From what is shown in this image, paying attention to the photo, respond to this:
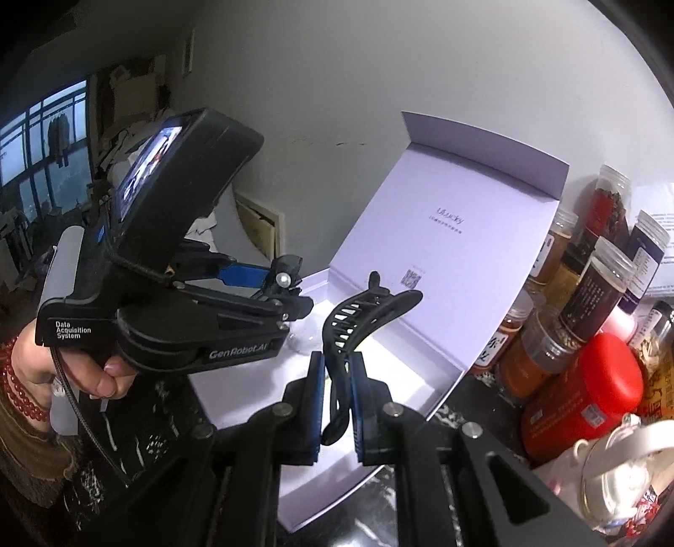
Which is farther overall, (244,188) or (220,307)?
(244,188)

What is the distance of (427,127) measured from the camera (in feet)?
0.905

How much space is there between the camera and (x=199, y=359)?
0.092 m

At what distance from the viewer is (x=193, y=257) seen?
15.8 centimetres

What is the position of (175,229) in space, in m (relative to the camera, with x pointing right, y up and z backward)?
(-0.056, 0.022, -0.077)

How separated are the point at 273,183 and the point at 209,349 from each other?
2.770 feet

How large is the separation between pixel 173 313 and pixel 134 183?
5.4 centimetres

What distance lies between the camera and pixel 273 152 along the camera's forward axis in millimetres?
758

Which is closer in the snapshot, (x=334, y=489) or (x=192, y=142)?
(x=192, y=142)

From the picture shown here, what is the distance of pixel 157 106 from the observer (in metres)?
1.437

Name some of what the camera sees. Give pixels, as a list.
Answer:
- red canister (590, 387)
- white teapot (615, 471)

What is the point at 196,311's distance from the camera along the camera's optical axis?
99 mm

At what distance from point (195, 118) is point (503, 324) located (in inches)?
12.30

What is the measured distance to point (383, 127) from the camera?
451 mm

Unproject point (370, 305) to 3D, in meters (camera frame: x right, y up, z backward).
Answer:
(0.021, -0.008, -0.152)

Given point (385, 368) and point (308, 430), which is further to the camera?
point (385, 368)

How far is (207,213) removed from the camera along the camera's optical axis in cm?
8.4

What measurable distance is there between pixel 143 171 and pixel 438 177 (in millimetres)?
319
